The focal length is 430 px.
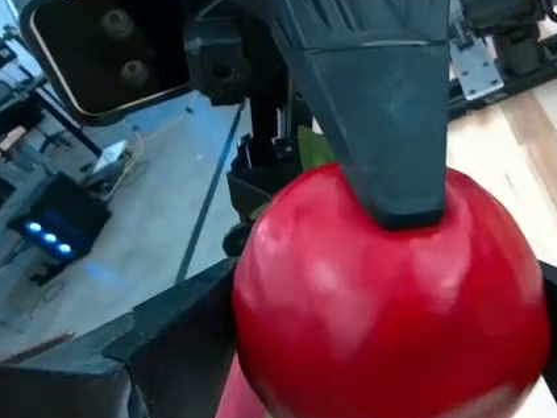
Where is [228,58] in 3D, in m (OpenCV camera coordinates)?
(-0.017, -0.051, 0.149)

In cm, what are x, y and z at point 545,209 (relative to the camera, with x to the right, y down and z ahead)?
(25.9, 0.0, 38.0)

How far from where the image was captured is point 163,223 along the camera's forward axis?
2.839 meters

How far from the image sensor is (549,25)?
1.847 ft

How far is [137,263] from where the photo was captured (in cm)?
266.0

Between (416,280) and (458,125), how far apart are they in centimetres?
53.0

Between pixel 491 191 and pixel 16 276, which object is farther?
pixel 16 276

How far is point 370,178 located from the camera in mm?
73

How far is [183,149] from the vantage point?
359.5 cm

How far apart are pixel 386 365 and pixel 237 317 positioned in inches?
1.32

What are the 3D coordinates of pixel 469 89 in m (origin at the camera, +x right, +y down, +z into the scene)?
(0.255, -0.161, 0.538)

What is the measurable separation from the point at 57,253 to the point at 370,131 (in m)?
3.427

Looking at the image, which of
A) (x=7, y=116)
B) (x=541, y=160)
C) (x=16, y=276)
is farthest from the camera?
(x=7, y=116)

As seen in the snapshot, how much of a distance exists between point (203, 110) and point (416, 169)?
4121mm

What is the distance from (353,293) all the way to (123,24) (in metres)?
0.118

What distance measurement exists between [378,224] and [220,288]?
0.037 metres

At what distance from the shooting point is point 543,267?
8.9 centimetres

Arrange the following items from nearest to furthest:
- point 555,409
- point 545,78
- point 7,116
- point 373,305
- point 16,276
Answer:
point 373,305, point 555,409, point 545,78, point 16,276, point 7,116

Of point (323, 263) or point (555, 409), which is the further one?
point (555, 409)

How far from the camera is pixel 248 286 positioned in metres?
0.086

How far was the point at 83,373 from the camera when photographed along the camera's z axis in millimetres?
55

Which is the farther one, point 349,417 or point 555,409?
point 555,409

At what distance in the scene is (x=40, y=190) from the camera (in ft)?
10.106
